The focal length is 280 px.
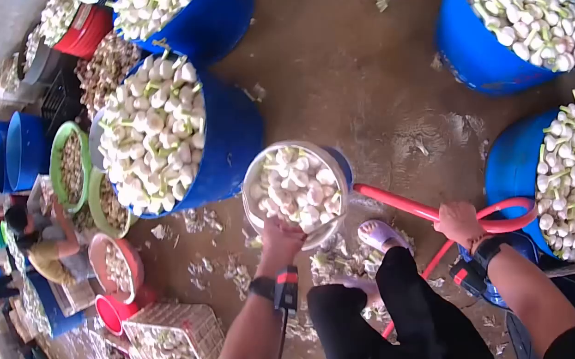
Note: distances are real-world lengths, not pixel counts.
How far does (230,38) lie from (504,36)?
1.194 m

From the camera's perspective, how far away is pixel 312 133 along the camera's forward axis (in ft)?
4.037

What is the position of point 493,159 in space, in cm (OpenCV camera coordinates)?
(84.0, -6.4, 94.3)

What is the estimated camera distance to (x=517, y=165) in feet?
2.441

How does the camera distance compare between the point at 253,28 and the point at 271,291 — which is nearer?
the point at 271,291

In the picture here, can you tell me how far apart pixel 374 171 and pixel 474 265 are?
0.817 metres

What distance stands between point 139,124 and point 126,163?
0.164 metres

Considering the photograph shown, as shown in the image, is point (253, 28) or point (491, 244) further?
point (253, 28)

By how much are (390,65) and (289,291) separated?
41.93 inches

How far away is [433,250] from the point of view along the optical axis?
3.667 feet

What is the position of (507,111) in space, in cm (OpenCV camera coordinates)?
(98.7, -28.9, 96.7)

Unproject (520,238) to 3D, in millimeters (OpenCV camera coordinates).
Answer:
(740, 222, 682)

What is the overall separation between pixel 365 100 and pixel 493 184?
2.156 ft

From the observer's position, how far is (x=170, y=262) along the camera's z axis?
1588 millimetres

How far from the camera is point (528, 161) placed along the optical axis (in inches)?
27.13

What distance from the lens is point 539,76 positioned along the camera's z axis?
59.0 centimetres

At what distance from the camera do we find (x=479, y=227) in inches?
15.97

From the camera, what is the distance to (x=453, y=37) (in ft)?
2.813

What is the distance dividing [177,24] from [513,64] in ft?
3.990

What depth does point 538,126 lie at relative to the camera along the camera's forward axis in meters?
0.732
